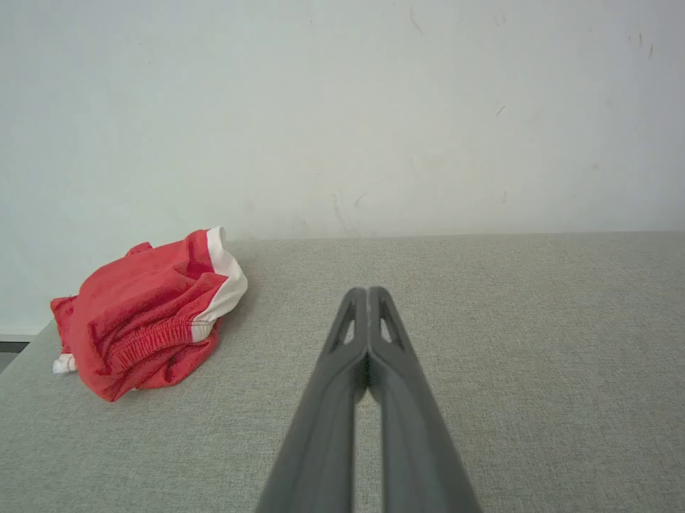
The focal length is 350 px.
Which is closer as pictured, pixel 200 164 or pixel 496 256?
pixel 496 256

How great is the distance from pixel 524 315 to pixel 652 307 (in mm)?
115

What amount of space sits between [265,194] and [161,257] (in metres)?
0.248

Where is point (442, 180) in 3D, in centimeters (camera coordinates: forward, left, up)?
(52.3, -15.2, 11.6)

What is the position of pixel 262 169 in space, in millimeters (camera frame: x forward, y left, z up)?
(547, 120, 132)

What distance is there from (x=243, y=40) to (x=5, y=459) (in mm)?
464

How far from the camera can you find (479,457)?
0.653ft

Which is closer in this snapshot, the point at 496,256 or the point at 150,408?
the point at 150,408

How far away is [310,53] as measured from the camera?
1.450ft

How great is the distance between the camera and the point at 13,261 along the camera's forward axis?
2.357 feet

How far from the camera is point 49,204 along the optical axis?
0.625 meters

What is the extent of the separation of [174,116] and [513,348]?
1.703 ft

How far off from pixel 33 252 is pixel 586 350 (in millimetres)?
884

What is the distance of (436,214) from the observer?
1.836ft

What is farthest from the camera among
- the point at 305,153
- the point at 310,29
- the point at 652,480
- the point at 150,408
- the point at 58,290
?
the point at 58,290

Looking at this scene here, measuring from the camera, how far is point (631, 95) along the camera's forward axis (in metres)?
0.419

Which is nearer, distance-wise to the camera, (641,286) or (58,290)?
(641,286)

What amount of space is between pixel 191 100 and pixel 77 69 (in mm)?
152

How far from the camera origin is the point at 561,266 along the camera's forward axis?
1.116 ft

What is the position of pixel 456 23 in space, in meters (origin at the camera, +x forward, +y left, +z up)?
(0.401, -0.136, 0.281)

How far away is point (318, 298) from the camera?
1.102 ft

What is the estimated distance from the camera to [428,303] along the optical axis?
1.021ft

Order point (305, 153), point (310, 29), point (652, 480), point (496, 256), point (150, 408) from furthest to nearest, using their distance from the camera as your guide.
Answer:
point (305, 153) > point (310, 29) > point (496, 256) > point (150, 408) > point (652, 480)
